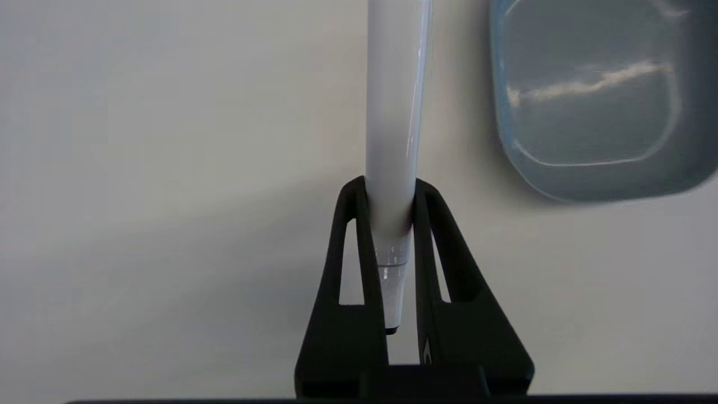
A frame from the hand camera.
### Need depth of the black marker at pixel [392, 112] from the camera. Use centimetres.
9.6 cm.

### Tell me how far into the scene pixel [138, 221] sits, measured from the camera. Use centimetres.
18.3 cm.

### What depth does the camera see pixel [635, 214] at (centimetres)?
20.9 cm.

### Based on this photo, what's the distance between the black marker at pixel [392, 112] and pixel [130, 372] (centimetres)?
19.0 cm.

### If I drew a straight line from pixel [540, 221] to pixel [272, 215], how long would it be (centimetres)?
14.9 cm.

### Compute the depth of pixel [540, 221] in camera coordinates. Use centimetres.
20.5 cm.

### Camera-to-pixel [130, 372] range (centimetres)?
18.4 cm.

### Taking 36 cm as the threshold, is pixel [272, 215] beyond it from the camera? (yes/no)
No.

